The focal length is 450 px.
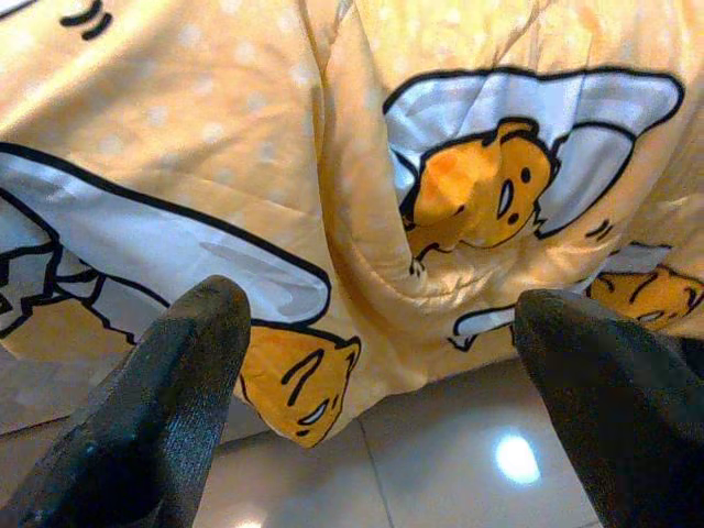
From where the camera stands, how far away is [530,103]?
301mm

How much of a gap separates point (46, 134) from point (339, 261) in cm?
18.1

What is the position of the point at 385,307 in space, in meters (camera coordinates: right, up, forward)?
(0.026, -0.036, 0.358)

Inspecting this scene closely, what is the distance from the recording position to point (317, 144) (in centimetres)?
23.9

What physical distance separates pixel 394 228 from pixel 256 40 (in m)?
0.131

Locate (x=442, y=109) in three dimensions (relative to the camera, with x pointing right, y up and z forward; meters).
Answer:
(0.059, 0.101, 0.294)

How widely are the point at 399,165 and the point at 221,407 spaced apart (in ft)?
0.793

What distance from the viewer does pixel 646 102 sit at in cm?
31.8

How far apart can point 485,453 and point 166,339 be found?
2.294 feet

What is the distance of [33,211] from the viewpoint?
0.238 m

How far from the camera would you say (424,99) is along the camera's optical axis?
0.954 feet

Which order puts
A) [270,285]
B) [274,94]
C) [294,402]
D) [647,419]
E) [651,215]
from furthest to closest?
[651,215]
[294,402]
[270,285]
[274,94]
[647,419]

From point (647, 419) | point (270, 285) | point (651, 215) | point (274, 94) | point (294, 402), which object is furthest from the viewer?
point (651, 215)

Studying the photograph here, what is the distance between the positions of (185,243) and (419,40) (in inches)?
7.64

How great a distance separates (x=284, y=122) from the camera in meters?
0.233

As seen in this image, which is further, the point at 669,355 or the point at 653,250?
the point at 653,250

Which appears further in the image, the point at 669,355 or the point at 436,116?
the point at 436,116

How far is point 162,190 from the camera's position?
0.242m

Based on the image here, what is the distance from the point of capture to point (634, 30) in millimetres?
305

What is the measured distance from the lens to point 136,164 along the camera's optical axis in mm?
233

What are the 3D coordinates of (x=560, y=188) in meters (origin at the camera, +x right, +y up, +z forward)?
(0.160, 0.057, 0.344)

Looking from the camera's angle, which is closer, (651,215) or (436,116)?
(436,116)

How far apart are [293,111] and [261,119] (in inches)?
0.78
